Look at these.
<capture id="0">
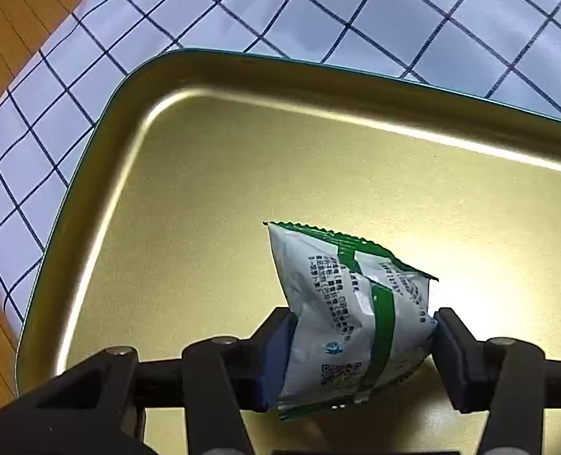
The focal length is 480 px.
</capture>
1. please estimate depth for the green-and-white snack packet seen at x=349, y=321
12cm
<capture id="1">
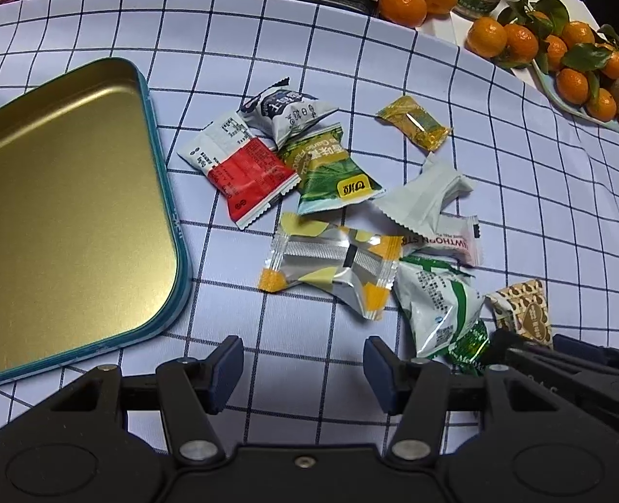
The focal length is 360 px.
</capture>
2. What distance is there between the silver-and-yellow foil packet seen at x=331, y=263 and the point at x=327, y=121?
11cm
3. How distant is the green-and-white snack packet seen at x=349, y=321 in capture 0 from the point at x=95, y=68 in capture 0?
25cm
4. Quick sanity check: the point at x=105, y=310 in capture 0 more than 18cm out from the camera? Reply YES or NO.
YES
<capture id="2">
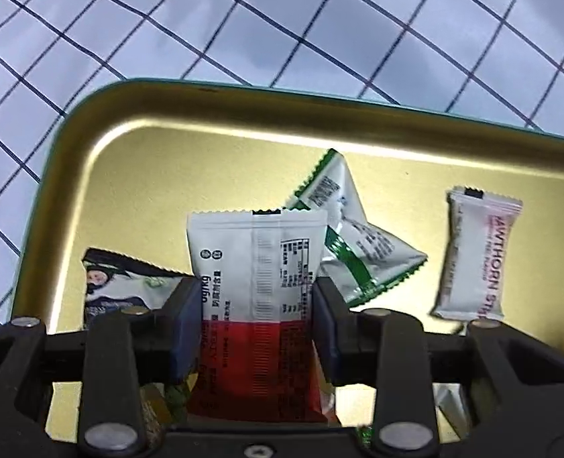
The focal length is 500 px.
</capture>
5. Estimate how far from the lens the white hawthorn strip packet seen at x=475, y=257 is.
22cm
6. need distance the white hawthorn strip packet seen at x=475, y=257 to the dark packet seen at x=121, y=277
16cm
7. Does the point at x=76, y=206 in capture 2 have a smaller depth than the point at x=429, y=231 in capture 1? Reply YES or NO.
NO
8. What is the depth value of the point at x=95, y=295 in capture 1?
20cm
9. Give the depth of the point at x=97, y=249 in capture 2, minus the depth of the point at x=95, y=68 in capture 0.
-6cm
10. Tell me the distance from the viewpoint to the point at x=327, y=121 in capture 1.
25cm
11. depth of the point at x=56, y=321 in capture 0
23cm
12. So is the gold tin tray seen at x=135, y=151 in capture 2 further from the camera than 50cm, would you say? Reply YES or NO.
NO
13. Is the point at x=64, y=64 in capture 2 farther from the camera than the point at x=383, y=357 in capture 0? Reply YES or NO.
YES
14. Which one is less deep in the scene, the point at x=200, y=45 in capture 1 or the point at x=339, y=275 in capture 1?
The point at x=339, y=275 in capture 1
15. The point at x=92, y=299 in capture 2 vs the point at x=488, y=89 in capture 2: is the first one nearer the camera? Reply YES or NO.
YES
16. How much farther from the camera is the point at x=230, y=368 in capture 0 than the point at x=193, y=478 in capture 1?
5cm
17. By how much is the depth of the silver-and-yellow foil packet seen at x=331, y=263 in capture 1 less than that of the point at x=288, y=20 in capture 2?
4cm
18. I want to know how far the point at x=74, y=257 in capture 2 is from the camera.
22cm
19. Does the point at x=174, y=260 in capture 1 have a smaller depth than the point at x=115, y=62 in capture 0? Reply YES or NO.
YES
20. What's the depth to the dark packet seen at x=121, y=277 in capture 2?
20cm
